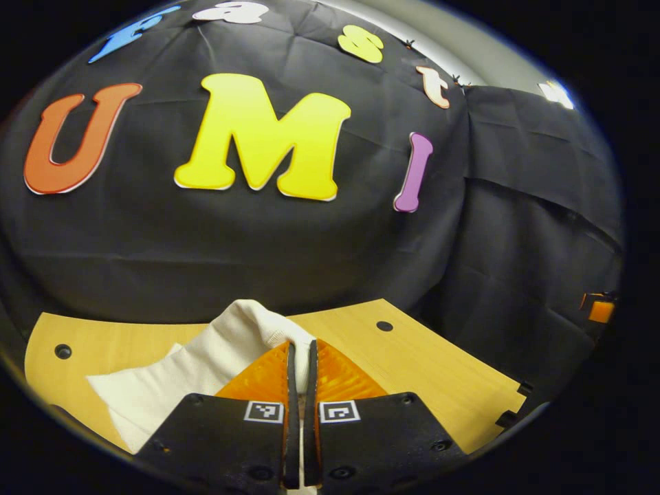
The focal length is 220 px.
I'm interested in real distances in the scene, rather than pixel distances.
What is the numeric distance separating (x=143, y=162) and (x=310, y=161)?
1.129 ft

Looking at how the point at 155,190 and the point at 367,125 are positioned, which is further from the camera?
the point at 367,125

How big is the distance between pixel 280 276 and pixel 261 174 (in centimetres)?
26.6

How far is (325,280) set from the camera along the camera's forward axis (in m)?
0.587

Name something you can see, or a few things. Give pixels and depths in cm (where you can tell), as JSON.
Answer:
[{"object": "white garment", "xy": [198, 375]}, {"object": "bench", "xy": [439, 371], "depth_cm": 39.6}]

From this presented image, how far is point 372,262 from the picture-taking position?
2.139 ft

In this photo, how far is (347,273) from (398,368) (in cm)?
32.7

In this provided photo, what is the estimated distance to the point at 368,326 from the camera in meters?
0.569

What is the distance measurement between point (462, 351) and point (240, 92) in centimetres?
89.3

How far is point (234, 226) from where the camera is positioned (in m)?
0.402

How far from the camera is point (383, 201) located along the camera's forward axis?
0.595m

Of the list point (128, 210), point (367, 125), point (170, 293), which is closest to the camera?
point (128, 210)

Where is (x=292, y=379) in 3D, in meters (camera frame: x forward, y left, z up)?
(0.088, 0.016, -0.073)

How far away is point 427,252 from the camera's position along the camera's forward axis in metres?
0.762

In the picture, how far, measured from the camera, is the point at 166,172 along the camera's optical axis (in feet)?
0.971

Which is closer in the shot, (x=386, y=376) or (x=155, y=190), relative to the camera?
(x=155, y=190)

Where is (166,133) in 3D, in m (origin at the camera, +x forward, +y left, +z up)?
(0.268, 0.294, 0.245)

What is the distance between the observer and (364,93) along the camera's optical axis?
1.490 feet
